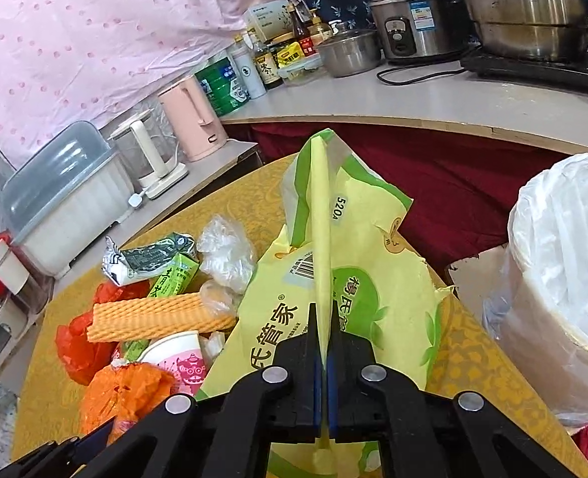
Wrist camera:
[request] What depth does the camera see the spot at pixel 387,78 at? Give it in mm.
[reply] 626 mm from the camera.
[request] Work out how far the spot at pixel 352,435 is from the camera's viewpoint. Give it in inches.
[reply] 2.6 in.
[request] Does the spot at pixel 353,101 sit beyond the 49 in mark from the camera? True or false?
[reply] False.
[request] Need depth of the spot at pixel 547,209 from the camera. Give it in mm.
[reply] 221 mm, roughly.
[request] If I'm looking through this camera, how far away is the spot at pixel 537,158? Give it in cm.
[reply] Roughly 32.4 cm from the viewpoint.
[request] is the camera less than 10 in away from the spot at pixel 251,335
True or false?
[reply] True.
